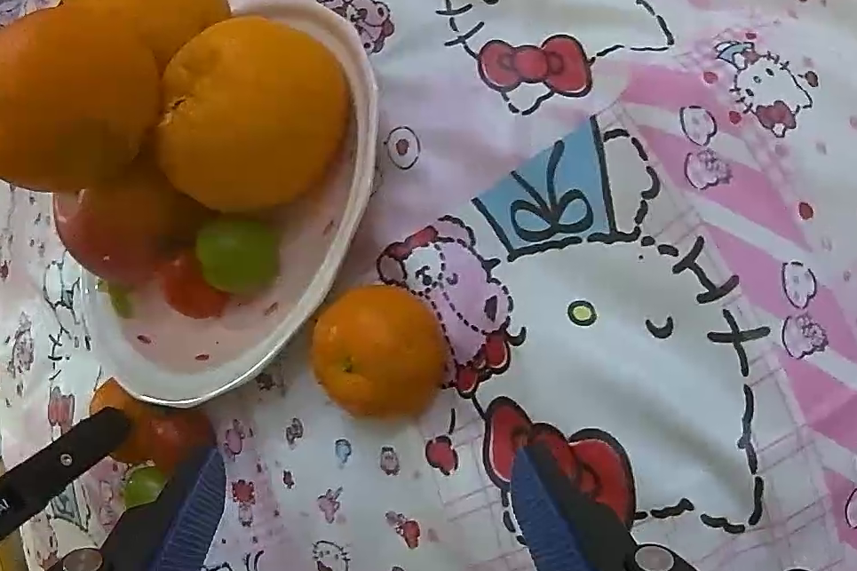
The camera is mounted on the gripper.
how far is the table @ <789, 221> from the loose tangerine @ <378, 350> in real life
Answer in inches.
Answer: 5.2 inches
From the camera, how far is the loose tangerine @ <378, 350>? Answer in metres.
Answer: 0.168 metres
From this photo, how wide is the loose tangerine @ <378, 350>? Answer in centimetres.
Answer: 4.6 centimetres
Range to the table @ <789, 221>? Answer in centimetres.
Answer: 12.0 centimetres
